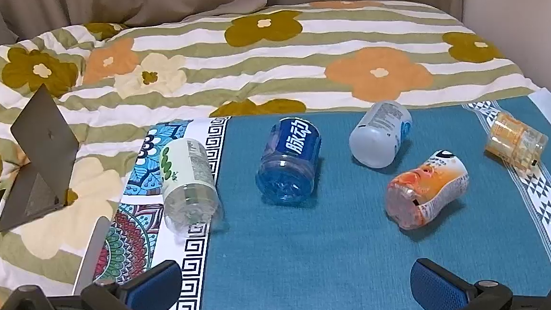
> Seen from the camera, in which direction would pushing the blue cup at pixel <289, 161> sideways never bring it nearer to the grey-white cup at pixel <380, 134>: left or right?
left
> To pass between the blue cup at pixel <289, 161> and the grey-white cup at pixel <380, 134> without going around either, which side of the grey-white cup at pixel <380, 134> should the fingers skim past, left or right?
left
